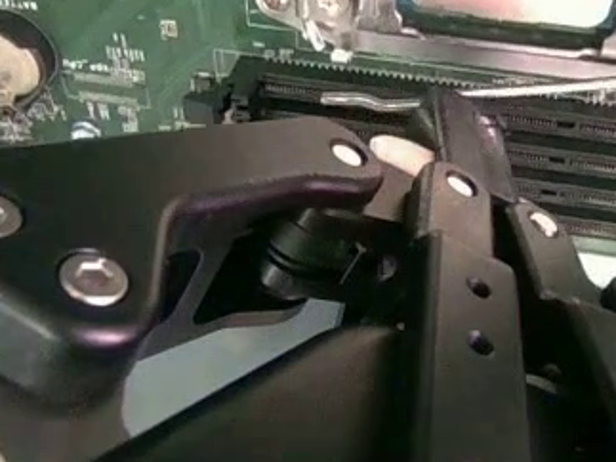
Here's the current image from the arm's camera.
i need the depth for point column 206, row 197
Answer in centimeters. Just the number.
9.1
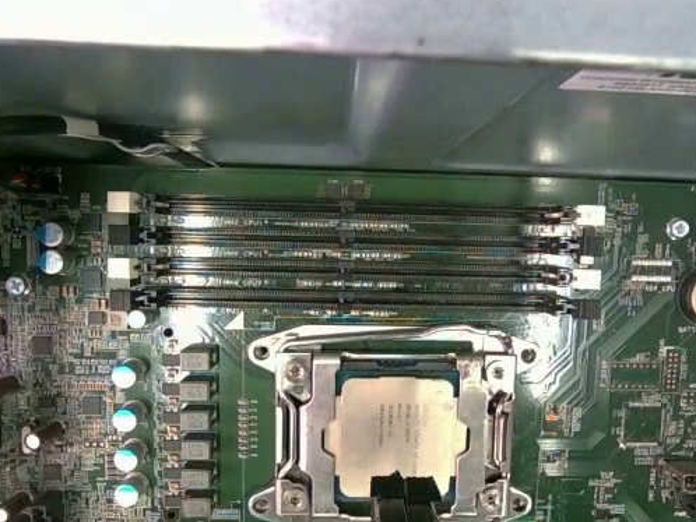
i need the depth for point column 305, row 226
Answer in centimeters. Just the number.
19.2
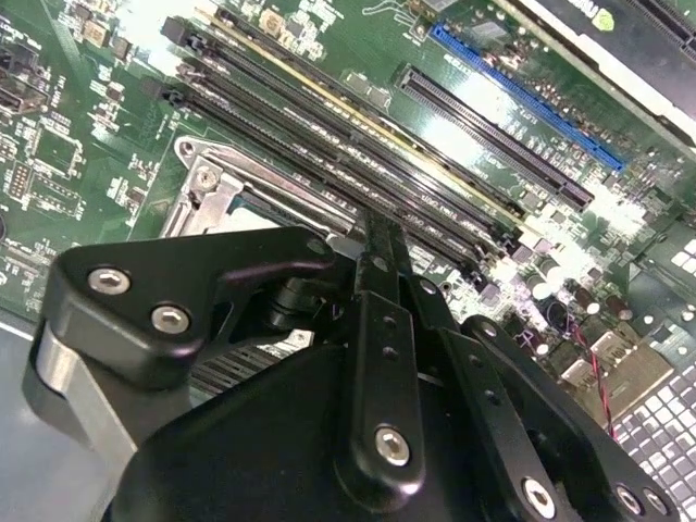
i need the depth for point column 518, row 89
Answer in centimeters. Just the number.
15.3
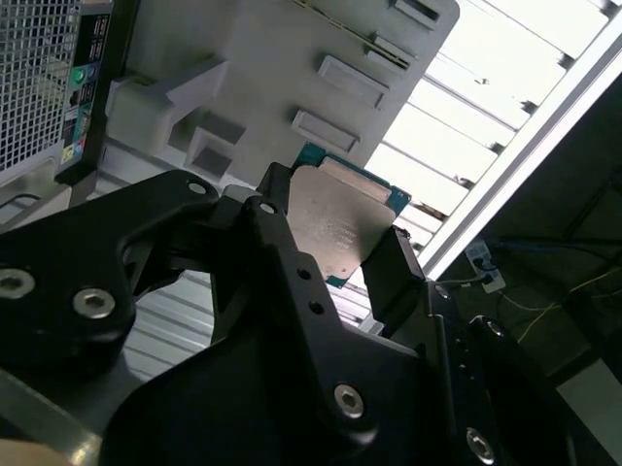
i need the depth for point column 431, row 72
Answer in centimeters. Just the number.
30.7
